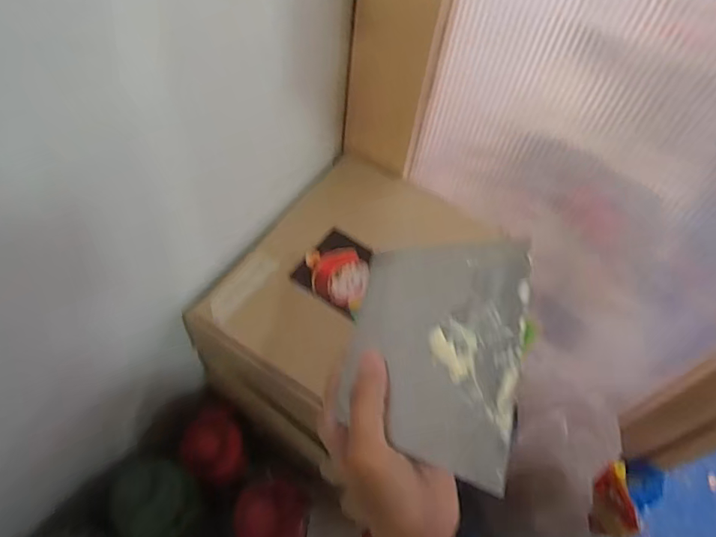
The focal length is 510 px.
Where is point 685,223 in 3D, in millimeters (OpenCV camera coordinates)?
(623, -85, 1001)

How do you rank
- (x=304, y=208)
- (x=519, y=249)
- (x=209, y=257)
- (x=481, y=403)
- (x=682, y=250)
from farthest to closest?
1. (x=682, y=250)
2. (x=304, y=208)
3. (x=209, y=257)
4. (x=519, y=249)
5. (x=481, y=403)

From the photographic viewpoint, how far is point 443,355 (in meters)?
0.300

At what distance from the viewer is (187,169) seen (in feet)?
1.313

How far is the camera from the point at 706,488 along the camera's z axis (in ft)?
5.319

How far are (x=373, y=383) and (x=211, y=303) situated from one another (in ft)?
0.744

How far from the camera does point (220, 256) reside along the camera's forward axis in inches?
18.01

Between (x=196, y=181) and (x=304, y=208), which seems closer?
(x=196, y=181)

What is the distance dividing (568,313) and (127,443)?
76.3cm

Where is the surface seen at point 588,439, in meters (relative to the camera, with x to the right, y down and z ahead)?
(0.242, 0.180, 0.549)

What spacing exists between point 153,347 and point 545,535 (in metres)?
0.512

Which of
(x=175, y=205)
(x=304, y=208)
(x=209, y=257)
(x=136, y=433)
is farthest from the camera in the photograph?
(x=304, y=208)

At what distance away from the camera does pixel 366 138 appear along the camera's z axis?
586mm

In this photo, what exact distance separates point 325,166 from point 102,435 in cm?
35.8

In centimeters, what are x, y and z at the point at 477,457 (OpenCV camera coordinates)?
(6.3, 9.9, 27.3)

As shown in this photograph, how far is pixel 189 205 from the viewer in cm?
40.9

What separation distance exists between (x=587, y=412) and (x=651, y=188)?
2.131ft

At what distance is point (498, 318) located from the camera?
30.3 centimetres

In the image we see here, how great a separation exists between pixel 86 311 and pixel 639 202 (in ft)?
3.310

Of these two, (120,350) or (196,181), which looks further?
(120,350)

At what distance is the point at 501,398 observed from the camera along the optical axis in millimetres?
279

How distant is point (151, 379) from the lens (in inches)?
20.18
